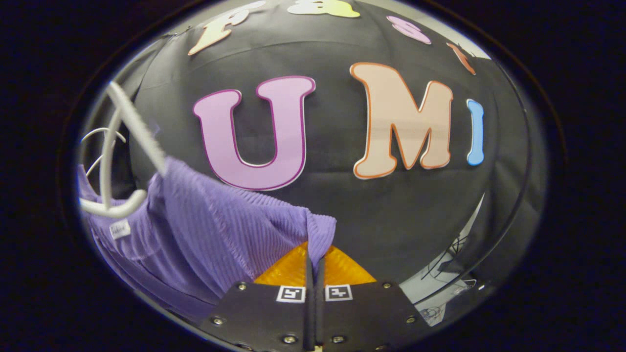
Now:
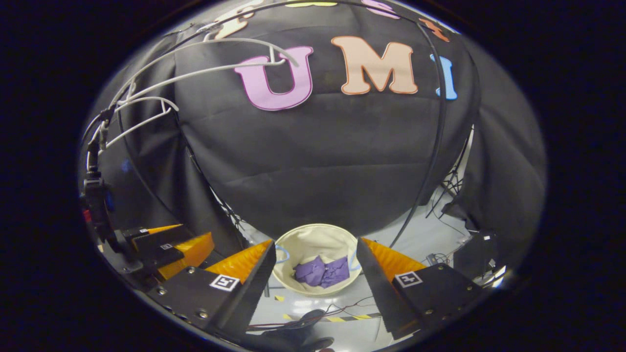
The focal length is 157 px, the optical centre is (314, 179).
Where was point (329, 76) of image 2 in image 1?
[336, 140]
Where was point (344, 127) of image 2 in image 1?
[346, 222]
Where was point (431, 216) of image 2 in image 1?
[427, 277]
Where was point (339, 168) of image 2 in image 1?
hidden
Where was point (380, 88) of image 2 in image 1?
[409, 164]
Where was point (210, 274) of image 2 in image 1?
on the gripper
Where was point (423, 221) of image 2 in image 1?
[418, 283]
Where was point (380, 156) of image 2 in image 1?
[387, 250]
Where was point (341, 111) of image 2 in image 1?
[346, 200]
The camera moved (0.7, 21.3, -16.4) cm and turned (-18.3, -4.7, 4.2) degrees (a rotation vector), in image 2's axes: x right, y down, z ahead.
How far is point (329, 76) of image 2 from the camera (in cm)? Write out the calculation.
Match in image 1: (336, 140)
Lens distortion: too large to triangulate
Estimated depth: about 42.6 cm
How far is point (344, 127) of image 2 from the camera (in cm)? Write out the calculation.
Match in image 1: (346, 222)
Lens distortion: too large to triangulate
Estimated depth: about 55.4 cm
